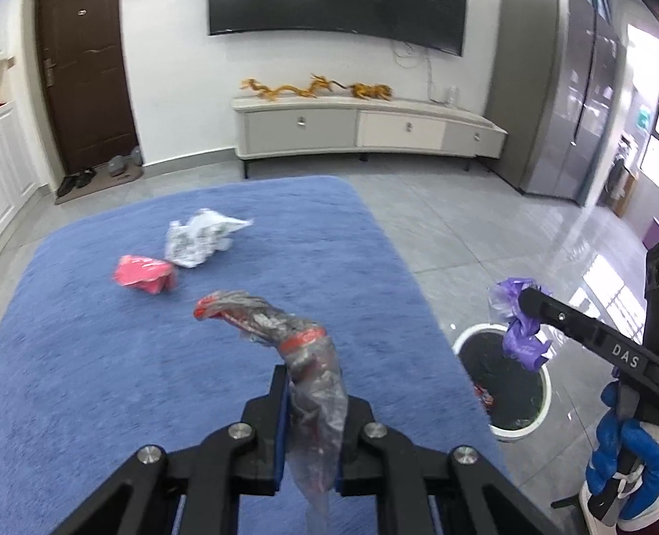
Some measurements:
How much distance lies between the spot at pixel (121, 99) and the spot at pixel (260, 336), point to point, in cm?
246.7 centimeters.
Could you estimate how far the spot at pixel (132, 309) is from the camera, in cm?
27.1 centimeters.
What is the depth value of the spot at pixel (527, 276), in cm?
111.1 centimeters.
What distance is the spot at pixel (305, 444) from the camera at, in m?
0.096 meters.
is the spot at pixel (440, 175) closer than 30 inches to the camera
Nope.
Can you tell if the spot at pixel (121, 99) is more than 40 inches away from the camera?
Yep.
